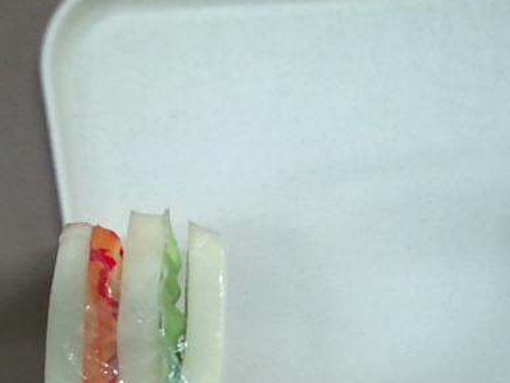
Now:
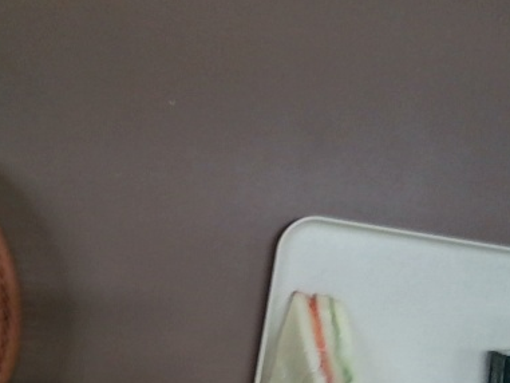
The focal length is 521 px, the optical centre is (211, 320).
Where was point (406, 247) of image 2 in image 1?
[345, 13]
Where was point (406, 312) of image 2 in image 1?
[380, 164]
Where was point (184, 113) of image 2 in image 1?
out of view
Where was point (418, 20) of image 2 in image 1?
out of view
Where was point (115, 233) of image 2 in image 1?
out of view
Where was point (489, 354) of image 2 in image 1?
out of view
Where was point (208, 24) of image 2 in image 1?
out of view
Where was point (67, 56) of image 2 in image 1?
out of view
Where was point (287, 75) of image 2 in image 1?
out of view
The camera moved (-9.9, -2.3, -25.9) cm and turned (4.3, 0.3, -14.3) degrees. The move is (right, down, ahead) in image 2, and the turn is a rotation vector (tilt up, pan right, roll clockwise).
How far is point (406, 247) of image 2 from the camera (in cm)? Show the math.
Same point in image 1: (345, 13)
Lens distortion: small
With the camera's turn undone = (345, 13) rotated by (-4.3, -0.3, 14.3) degrees = (401, 103)
Parallax in y = 103 − 247 = -144 px
Pixels from centre = 103 − 320 = -217 px
Depth = (focal length × move down − pixels from centre × move ahead) / parallax = (521 × (-2.3) − (-217) × (-25.9)) / (-144) = (-1198.3 − 5620.3) / (-144) = -6818.6 / (-144) = 47.4 cm
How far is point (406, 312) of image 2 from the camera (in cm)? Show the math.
Same point in image 1: (380, 164)
Lens distortion: small
With the camera's turn undone = (380, 164) rotated by (-4.3, -0.3, 14.3) degrees = (402, 251)
Parallax in y = 251 − 312 = -61 px
Pixels from centre = 251 − 320 = -69 px
Depth = (focal length × move down − pixels from centre × move ahead) / parallax = (521 × (-2.3) − (-69) × (-25.9)) / (-61) = (-1198.3 − 1787.1) / (-61) = -2985.4 / (-61) = 48.9 cm
